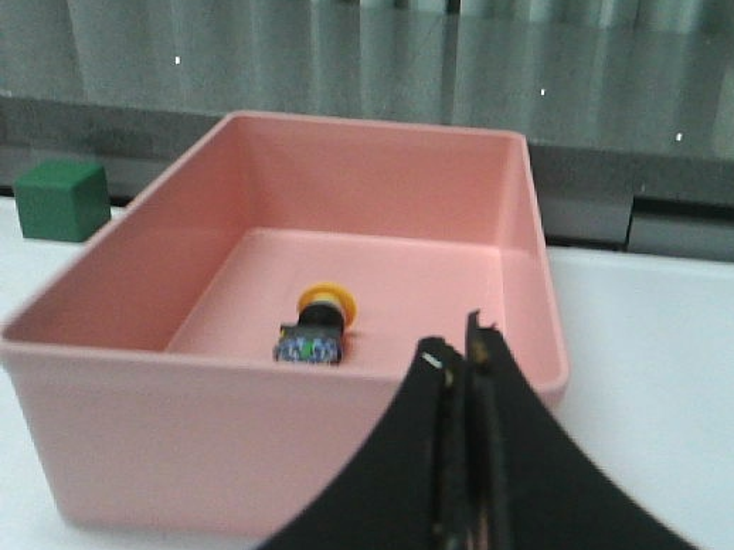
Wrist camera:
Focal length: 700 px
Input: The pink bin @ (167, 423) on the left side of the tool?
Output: yes
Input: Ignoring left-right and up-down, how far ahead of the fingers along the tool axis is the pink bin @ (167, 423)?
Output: 0.145 m
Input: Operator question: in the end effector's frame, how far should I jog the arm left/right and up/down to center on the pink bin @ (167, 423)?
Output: left 0.122 m, down 0.122 m
